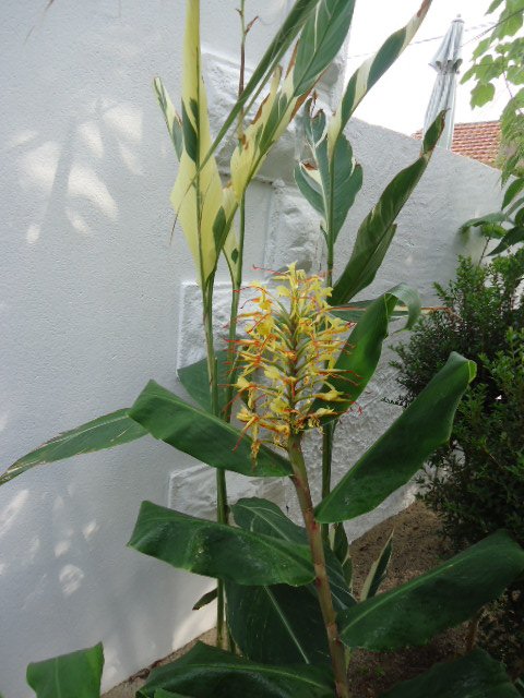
Q1. how far away is the long lanceolate leaf seen at column 237, row 677 from the camera in this shot
Round it. Don't use digits.
A1. One hundred twenty-four centimetres.

Q2. Need to know the nearer one: the cane-like stalk seen at column 295, row 399 or the green leaf seen at column 382, row 224.
A2. The cane-like stalk.

Q3. Depth to the plant stem seen at column 215, row 411, please. Round it. Don't use digits.
A3. One hundred fifty-three centimetres.

Q4. Tell me how long the green leaf seen at column 382, row 224 is, end to end. Round it. Don't use digits.
A4. Fifty-two centimetres.

